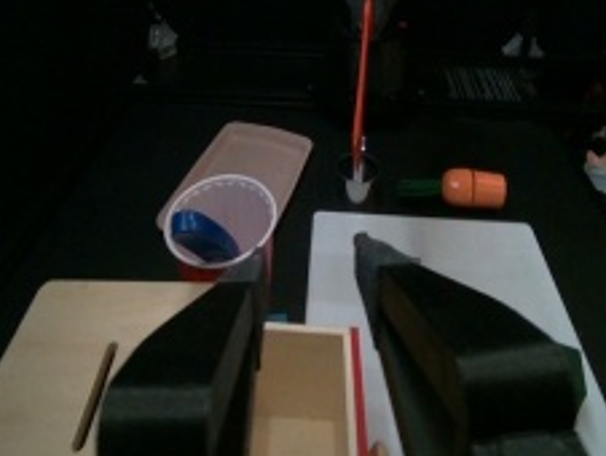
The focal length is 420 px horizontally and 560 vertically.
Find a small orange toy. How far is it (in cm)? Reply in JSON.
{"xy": [470, 186], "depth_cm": 53.2}
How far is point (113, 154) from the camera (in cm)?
65.1
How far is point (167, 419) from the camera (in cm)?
6.9
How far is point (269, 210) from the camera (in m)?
0.382
